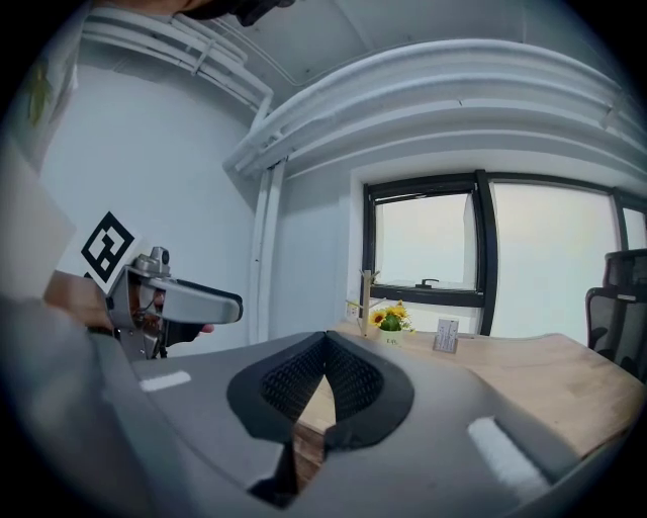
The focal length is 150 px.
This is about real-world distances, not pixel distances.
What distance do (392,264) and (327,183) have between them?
83.1 cm

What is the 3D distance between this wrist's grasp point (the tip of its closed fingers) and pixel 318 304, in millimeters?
1042

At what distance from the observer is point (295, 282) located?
124.8 cm

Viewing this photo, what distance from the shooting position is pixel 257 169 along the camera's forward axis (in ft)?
4.175

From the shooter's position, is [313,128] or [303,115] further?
[303,115]

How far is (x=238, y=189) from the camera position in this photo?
1380 mm

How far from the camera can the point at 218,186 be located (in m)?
1.211

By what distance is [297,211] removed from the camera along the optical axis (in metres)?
1.304

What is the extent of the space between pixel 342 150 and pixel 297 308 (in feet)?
4.415

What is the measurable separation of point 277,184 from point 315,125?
0.580 m

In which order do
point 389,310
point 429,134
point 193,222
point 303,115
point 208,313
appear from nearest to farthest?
point 208,313, point 389,310, point 429,134, point 303,115, point 193,222

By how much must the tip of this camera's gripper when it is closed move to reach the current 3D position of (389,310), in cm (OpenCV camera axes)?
(29.2, 18.3, 52.9)

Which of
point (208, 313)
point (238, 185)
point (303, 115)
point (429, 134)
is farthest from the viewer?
point (238, 185)

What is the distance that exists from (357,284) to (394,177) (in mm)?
890

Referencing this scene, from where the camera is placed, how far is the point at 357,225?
3.614 feet

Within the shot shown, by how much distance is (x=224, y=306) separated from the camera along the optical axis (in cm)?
12.1

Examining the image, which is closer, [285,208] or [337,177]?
[337,177]

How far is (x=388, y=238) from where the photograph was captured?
1171mm

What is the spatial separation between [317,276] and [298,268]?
0.677 feet

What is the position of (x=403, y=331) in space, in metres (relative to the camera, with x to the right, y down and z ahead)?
(0.418, 0.397, 0.722)

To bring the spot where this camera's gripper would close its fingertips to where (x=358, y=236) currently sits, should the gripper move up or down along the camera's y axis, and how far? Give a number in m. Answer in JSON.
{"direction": "up", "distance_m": 0.212}

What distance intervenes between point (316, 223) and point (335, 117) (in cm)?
74.1

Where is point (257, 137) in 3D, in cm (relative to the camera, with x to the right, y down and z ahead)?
(-50.4, -88.3, 88.9)

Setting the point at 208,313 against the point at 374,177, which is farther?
the point at 374,177

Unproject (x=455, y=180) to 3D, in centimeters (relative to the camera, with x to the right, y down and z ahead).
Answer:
(93.0, -55.4, 83.1)

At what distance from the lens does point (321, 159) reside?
1.195 meters

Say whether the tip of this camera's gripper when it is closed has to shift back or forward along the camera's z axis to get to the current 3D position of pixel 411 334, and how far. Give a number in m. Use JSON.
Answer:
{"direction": "forward", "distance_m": 0.576}
